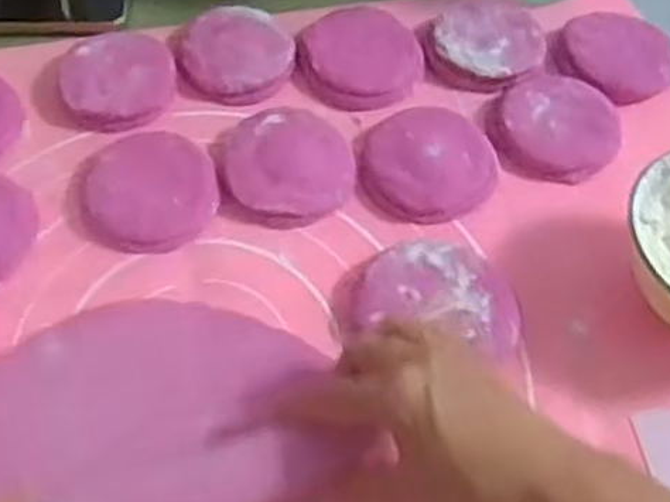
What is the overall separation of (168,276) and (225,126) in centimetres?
11.2

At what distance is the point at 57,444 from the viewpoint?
486 millimetres

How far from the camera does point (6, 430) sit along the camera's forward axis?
489 mm

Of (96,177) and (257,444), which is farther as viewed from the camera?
(96,177)

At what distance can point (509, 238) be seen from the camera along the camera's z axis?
59.3 cm

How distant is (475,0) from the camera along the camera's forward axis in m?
0.66

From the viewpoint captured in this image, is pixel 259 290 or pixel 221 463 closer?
pixel 221 463

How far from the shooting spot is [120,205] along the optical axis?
1.820 feet

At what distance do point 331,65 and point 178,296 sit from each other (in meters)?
0.19

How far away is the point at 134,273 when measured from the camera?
539 mm

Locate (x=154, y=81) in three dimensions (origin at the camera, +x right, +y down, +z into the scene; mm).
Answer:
(-115, -108, 597)

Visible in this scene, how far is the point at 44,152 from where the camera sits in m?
0.59

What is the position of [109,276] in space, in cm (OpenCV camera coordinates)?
(-12.7, 1.3, 53.6)

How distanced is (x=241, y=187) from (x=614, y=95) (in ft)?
0.86

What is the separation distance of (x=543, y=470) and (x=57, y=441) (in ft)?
0.78

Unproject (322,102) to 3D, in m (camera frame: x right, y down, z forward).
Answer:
(-0.008, -0.098, 0.619)

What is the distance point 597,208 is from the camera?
1.932ft

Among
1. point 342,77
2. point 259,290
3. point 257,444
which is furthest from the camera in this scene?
point 342,77

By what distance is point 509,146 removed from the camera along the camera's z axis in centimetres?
60.6

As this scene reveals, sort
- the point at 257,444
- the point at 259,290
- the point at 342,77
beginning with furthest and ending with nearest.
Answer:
the point at 342,77, the point at 259,290, the point at 257,444

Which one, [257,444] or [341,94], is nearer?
[257,444]

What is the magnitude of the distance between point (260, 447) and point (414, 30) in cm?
31.4

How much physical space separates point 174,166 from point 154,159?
1.3 cm
